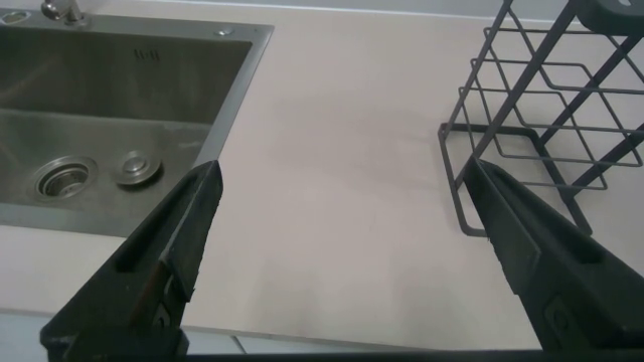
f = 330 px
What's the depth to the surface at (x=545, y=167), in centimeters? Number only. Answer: 38.2
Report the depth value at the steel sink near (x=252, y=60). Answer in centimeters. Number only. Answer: 51.8
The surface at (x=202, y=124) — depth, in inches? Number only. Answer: 26.5
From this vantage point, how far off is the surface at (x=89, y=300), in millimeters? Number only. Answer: 70
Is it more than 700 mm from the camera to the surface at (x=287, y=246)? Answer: Nope
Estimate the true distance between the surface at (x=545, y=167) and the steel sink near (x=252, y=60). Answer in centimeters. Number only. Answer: 43.6
